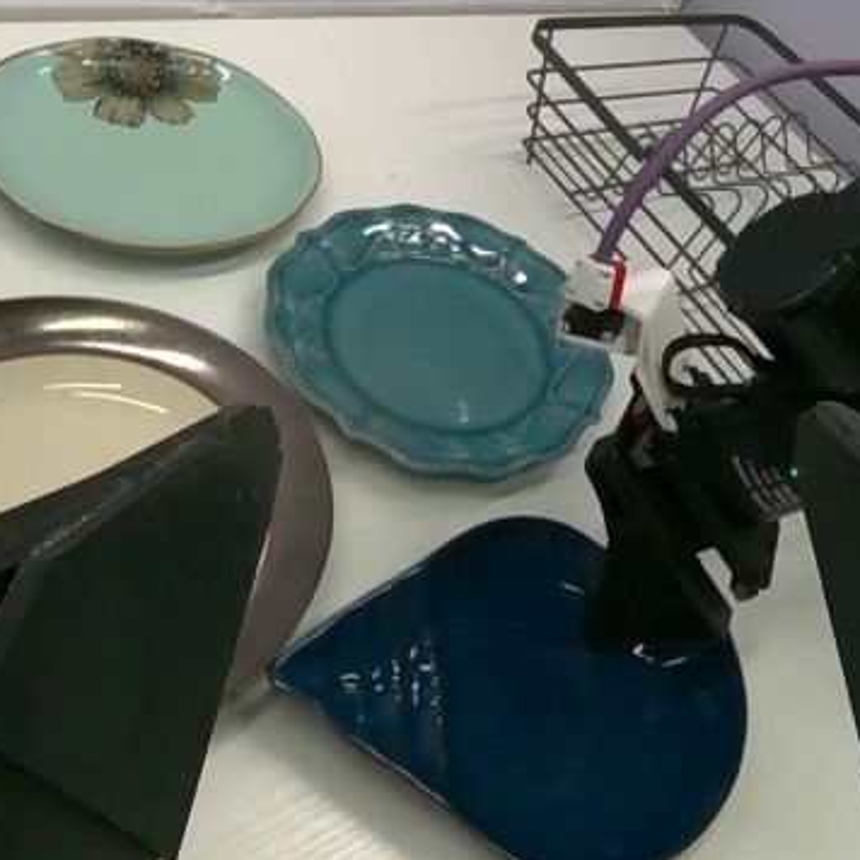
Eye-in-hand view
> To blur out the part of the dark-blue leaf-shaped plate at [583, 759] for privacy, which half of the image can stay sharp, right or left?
left
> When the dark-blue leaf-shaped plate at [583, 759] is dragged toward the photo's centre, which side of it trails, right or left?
right
